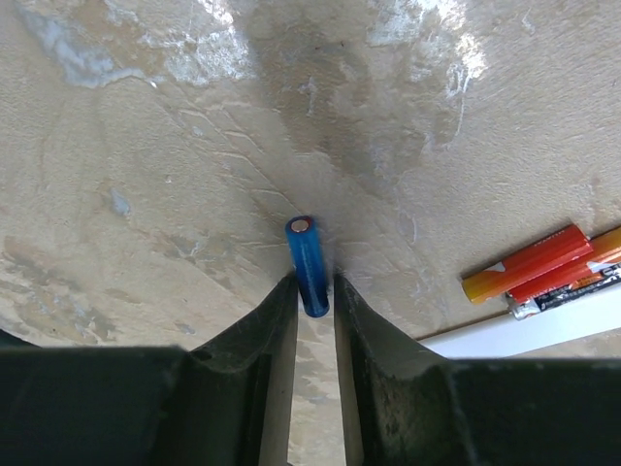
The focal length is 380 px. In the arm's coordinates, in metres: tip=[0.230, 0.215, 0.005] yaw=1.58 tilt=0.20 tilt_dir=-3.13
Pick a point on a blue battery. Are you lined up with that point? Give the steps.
Blue battery: at (308, 258)
Where the gripper would land: (314, 284)
Offset right in the image ≈ -0.002 m
Offset up in the image ≈ 0.021 m
Image right, in the arm's axes = (cos(yaw), sin(yaw)) = (cos(1.58), sin(1.58)) = (-0.009, 1.000)
Image up, in the arm's axes = (-sin(yaw), cos(yaw)) = (-1.000, -0.009)
Move = offset right × image right + offset up × image up = -0.002 × (-0.009, 1.000) + 0.021 × (-1.000, -0.009) = (-0.021, -0.002) m
Target = tip + move = (0.230, 0.215) + (-0.021, -0.002) = (0.209, 0.213) m
Length of the move = √((-0.021)² + (-0.002)²) = 0.021 m
Lined up (within 0.02 m)? 0.021 ≥ 0.02, so no
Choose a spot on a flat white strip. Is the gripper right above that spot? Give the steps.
Flat white strip: at (524, 331)
Where the gripper would land: (314, 284)
Offset right in the image ≈ 0.090 m
Offset up in the image ≈ -0.025 m
Image right, in the arm's axes = (cos(yaw), sin(yaw)) = (cos(1.58), sin(1.58)) = (-0.009, 1.000)
Image up, in the arm's axes = (-sin(yaw), cos(yaw)) = (-1.000, -0.009)
Move = offset right × image right + offset up × image up = 0.090 × (-0.009, 1.000) + (-0.025) × (-1.000, -0.009) = (0.024, 0.090) m
Target = tip + move = (0.230, 0.215) + (0.024, 0.090) = (0.254, 0.305) m
Length of the move = √(0.024² + 0.090²) = 0.093 m
Lined up (within 0.02 m)? 0.093 ≥ 0.02, so no
